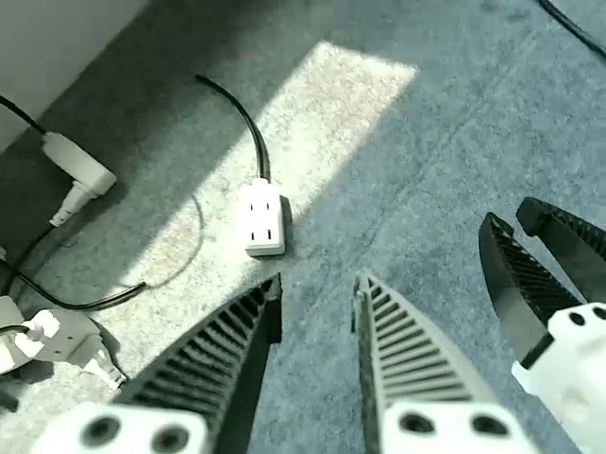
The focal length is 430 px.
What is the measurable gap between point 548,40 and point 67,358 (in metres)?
0.437

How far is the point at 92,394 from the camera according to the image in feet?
0.987

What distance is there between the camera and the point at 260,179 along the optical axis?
32.4cm

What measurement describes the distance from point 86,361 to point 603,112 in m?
0.417

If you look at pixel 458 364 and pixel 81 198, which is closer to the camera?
pixel 458 364

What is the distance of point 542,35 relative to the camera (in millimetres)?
345

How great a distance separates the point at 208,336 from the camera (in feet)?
0.338

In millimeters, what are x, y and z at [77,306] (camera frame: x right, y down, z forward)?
(-167, 60, 318)

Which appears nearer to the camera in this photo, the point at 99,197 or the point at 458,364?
the point at 458,364

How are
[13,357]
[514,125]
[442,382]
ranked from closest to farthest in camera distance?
[442,382] → [13,357] → [514,125]

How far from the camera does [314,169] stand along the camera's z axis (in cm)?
33.4

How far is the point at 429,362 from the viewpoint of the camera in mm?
92

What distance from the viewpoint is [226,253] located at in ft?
1.055

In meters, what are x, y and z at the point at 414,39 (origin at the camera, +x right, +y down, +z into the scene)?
(0.093, -0.157, 0.358)

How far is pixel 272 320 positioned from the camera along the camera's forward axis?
0.122 m

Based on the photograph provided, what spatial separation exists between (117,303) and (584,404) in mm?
293

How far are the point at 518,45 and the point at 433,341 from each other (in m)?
0.333

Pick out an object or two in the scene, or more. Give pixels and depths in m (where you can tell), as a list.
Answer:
- wall (46, 46): 0.353 m
- black cord (249, 124)
- grey-blue carpet (454, 124): 0.331 m
- white outlet socket (264, 218): 0.305 m
